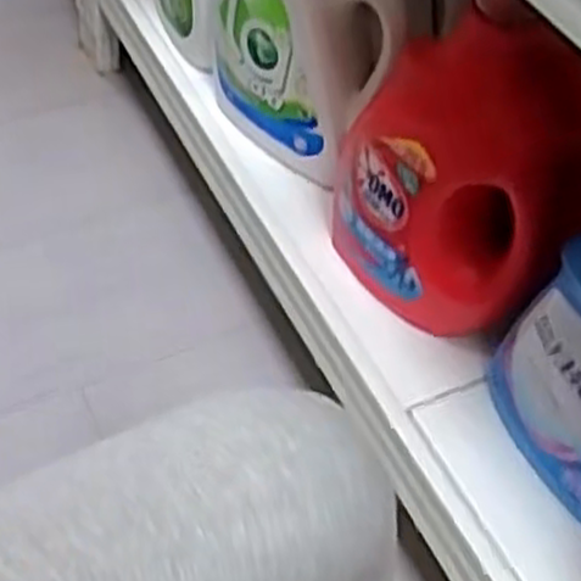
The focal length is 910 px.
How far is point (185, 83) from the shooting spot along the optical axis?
99.5 cm

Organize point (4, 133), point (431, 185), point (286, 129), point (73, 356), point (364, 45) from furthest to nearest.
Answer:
1. point (4, 133)
2. point (73, 356)
3. point (286, 129)
4. point (364, 45)
5. point (431, 185)

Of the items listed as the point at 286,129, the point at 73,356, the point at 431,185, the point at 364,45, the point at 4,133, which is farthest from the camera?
the point at 4,133

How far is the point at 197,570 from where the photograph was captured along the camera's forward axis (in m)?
0.360

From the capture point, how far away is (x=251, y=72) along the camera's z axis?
0.840 meters

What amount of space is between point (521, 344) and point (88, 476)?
42.1 centimetres

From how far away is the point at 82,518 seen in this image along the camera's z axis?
1.200 ft

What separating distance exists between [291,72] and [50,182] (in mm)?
402

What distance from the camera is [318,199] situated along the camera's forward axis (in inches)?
35.36

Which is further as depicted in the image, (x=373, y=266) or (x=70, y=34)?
(x=70, y=34)

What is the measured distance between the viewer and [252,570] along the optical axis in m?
0.364

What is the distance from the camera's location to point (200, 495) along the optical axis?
14.52 inches

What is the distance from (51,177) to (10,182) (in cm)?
5.1

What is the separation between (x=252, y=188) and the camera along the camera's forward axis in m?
0.954

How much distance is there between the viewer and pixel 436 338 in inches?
32.96

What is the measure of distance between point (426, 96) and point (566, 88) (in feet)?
0.310

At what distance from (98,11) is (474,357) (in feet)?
2.066

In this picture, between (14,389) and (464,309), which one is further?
(14,389)

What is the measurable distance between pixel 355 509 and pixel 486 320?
1.404 ft

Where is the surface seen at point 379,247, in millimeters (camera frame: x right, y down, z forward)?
(74, -37, 786)

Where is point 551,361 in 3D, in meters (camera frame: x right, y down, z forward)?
(0.180, 0.048, 0.678)

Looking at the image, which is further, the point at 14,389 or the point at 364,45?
the point at 14,389

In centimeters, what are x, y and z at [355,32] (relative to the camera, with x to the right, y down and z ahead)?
(5.5, -21.8, 76.8)
